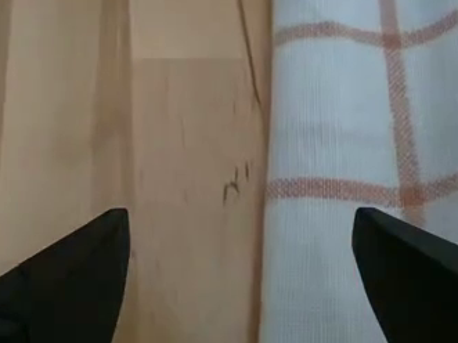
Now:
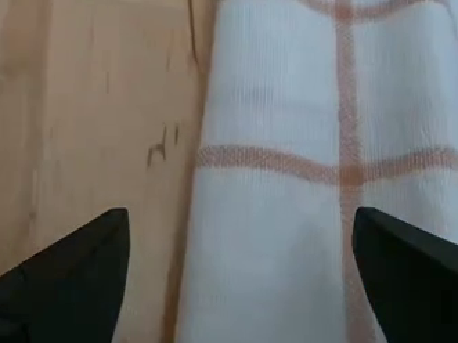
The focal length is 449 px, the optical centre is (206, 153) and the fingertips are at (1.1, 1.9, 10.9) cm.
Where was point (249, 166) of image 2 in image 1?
[313, 196]
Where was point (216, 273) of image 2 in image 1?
[286, 293]
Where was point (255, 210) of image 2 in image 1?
[322, 236]
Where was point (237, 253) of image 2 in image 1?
[308, 277]
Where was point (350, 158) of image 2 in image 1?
[409, 179]
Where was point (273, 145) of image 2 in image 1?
[333, 175]
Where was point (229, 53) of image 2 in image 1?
[285, 93]
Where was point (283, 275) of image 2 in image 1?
[351, 294]
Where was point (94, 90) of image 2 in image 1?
[173, 139]
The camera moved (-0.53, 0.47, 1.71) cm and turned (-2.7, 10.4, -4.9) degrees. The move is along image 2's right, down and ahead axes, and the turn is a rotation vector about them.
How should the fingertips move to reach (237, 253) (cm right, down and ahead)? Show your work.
Same point in image 1: (308, 277)
Lens distortion: small
With the camera's turn undone = (308, 277) rotated by (2.7, -10.4, 4.9) degrees = (215, 257)
Shift in x = 215 − 237 = -22 px
Pixels from centre = 215 − 206 = 9 px
Depth = (focal length × move right − pixels from centre × move ahead) ÷ shift = (449 × (-0.53) − 9 × 1.71) ÷ (-22) = (-237.97 − 15.39) ÷ (-22) = -253.36 ÷ (-22) = 11.5 cm
Right of the camera = (x − centre x) × depth ÷ focal length = (237 − 206) × 11.5 ÷ 449 = 0.8 cm
Down from the camera = (y − centre y) × depth ÷ focal length = (253 − 153) × 11.5 ÷ 449 = 2.6 cm
From the fingertips = (right, down, depth) − fingertips = (0.8, 2.6, 11.5) − (1.1, 1.9, 10.9) = (-0.3, 0.7, 0.6) cm
Between the fingers? yes
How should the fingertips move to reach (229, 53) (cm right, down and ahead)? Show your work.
Same point in image 1: (285, 93)
Lens distortion: small
With the camera's turn undone = (285, 93) rotated by (2.7, -10.4, 4.9) degrees = (209, 76)
Shift in y = 76 − 53 = 23 px
Pixels from centre = 76 − 153 = -77 px
Depth = (focal length × move down − pixels from centre × move ahead) ÷ shift = (449 × 0.47 − (-77) × 1.71) ÷ 23 = (211.03 − (-131.67)) ÷ 23 = 342.7 ÷ 23 = 14.9 cm
Right of the camera = (x − centre x) × depth ÷ focal length = (229 − 206) × 14.9 ÷ 449 = 0.8 cm
Down from the camera = (y − centre y) × depth ÷ focal length = (53 − 153) × 14.9 ÷ 449 = -3.3 cm
From the fingertips = (right, down, depth) − fingertips = (0.8, -3.3, 14.9) − (1.1, 1.9, 10.9) = (-0.3, -5.2, 4.0) cm
Between the fingers? no
